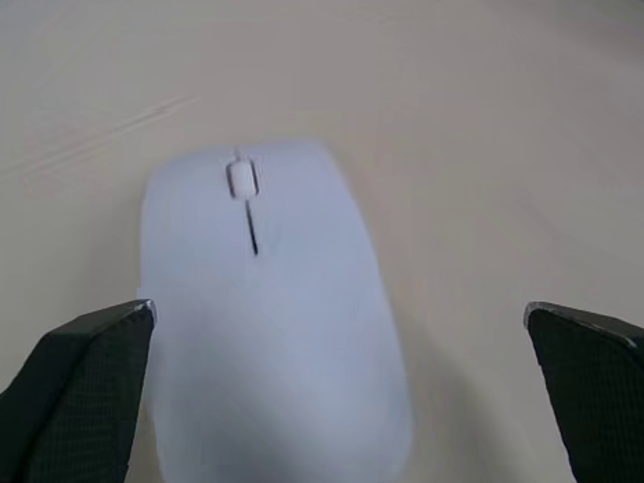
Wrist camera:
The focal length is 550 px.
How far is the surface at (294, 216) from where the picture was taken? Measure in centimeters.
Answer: 14.6 cm
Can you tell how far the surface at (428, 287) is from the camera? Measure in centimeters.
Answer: 14.9 cm
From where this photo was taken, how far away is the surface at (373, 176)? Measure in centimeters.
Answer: 17.9 cm
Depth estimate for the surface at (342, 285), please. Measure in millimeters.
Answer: 135 mm
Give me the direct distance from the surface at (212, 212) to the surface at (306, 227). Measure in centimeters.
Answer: 2.6 cm
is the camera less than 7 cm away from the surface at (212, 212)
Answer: no
